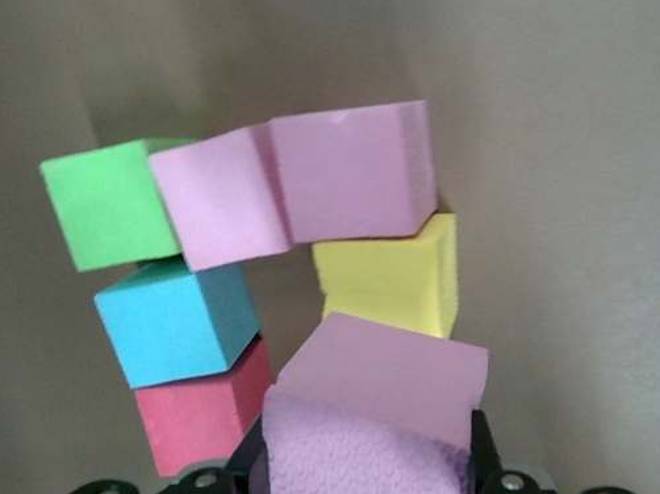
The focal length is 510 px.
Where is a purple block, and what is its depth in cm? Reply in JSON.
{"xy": [410, 381], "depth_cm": 14.8}
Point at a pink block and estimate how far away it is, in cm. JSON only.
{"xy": [358, 180], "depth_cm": 23.2}
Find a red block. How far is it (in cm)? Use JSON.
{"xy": [197, 418], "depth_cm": 29.2}
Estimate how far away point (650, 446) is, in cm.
30.5
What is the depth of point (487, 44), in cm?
25.5
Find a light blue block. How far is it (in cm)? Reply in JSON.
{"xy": [178, 322], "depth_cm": 27.5}
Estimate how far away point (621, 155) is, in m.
0.258
